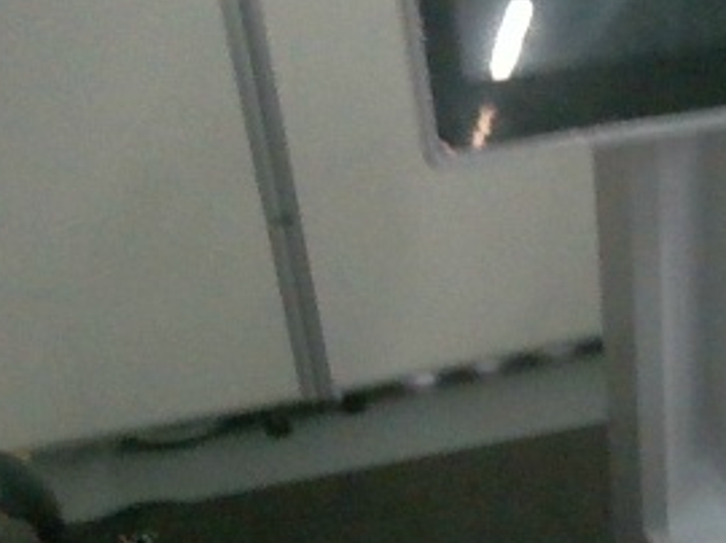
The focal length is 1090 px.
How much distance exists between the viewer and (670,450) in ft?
1.609

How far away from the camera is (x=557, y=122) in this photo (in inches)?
13.70

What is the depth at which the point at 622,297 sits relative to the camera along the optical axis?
1.608 ft

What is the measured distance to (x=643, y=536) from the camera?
522mm

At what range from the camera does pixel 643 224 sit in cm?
45.5
